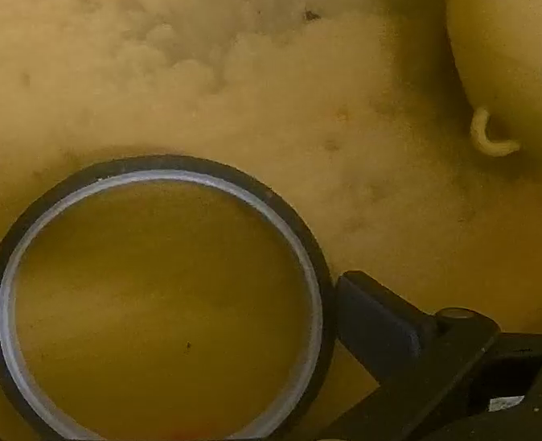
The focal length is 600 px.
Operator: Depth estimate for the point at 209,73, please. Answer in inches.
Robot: 5.6 inches
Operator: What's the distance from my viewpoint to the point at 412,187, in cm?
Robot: 15.4 centimetres
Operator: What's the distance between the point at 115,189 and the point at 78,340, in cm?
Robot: 3.8 centimetres
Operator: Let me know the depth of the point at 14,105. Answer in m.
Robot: 0.131 metres
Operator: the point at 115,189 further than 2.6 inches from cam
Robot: Yes
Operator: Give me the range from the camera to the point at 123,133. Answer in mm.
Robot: 137 millimetres
